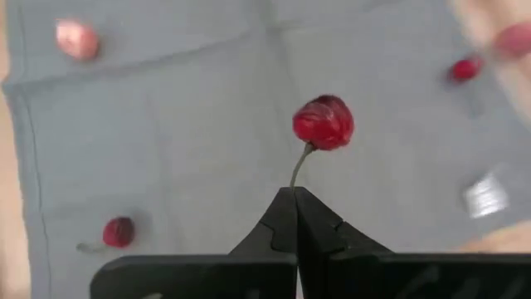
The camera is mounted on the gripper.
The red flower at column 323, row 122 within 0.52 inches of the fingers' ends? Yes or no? no
